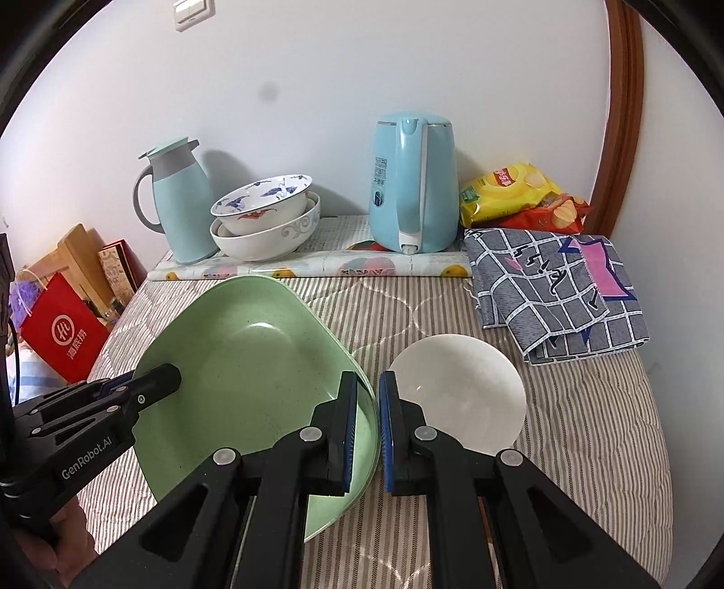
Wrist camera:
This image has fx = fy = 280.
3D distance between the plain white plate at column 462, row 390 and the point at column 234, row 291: 0.22m.
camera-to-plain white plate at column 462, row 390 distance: 0.26m.
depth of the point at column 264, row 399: 0.14m.
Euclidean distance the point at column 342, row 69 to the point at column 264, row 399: 0.49m.
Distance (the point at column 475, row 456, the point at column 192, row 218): 0.54m.
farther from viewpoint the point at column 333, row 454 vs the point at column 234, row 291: The point at column 234, row 291.
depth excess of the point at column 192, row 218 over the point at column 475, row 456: 0.36m.
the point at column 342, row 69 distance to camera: 0.34m.
